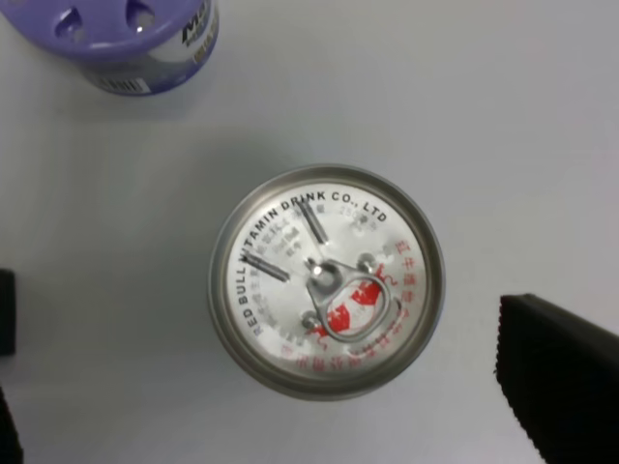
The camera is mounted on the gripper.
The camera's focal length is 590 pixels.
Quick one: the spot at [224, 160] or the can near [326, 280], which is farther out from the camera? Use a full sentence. Between the can near [326, 280] and the spot at [224, 160], the more distant from the lens is the spot at [224, 160].
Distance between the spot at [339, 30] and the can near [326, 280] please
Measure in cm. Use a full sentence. A string stretched from the spot at [339, 30] to the can near [326, 280] would measure 14.0 centimeters.
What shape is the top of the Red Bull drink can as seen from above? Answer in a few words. Round, like a circle
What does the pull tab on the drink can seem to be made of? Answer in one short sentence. The pull tab seems to be made of metal.
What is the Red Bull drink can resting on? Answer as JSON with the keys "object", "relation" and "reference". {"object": "Red Bull drink can", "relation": "on", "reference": "light grey surface"}
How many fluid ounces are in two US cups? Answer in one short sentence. Two US cups hold 16 US fluid ounces.
